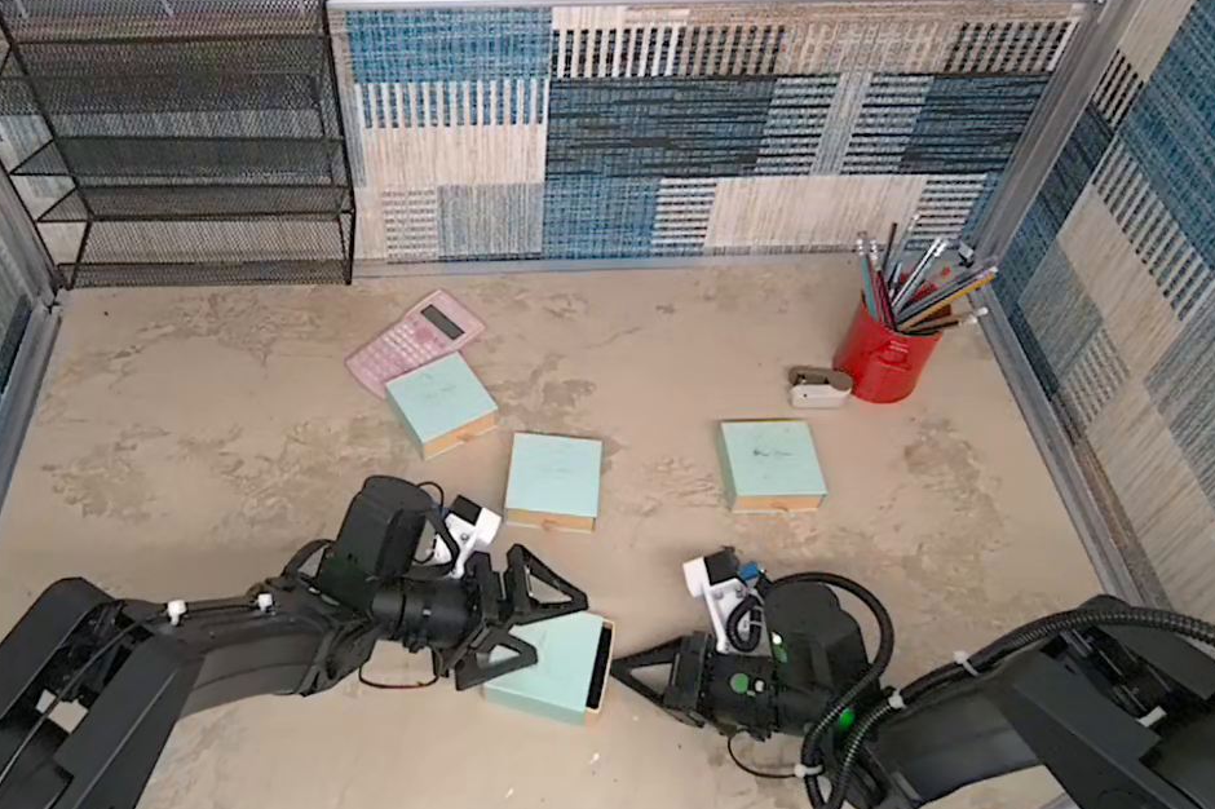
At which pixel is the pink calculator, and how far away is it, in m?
(436, 326), 1.147 m
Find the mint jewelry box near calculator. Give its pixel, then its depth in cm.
(441, 406), 105.9 cm
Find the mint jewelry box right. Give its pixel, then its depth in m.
(768, 467), 1.007 m
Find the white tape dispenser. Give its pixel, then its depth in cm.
(809, 388), 108.4 cm
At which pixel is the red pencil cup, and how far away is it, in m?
(882, 363), 1.039 m
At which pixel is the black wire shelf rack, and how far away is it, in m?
(128, 129), 1.107 m
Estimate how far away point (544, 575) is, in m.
0.809
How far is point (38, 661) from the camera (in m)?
0.489
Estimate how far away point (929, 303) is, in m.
1.047
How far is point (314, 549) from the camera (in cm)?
75.0
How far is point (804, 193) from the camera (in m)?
1.206
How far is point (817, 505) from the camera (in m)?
1.004
